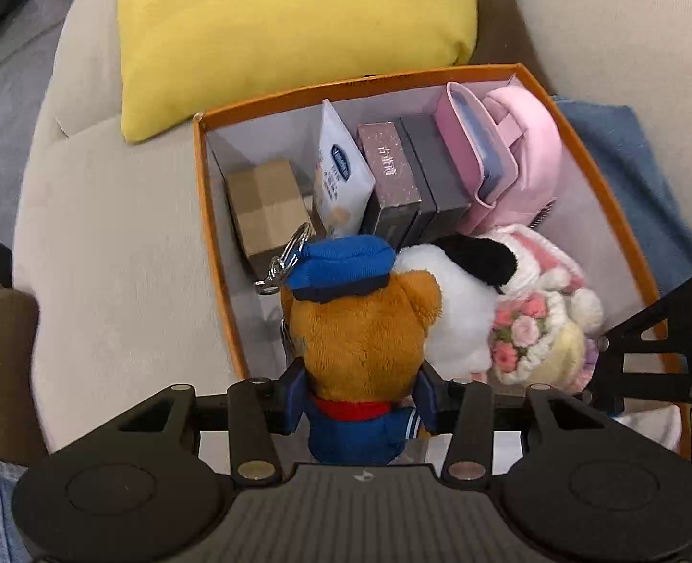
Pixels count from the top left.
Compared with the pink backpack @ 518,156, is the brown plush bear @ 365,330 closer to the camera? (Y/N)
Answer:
Y
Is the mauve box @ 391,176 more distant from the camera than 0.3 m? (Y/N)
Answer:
N
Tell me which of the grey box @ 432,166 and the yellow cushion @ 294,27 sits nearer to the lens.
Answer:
the grey box
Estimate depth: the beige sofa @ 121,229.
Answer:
~0.286 m
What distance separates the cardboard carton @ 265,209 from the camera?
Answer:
~0.201 m
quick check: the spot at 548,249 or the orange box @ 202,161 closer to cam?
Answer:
the orange box @ 202,161
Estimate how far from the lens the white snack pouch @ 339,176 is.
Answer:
~0.179 m
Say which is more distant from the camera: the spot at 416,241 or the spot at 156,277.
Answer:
the spot at 156,277
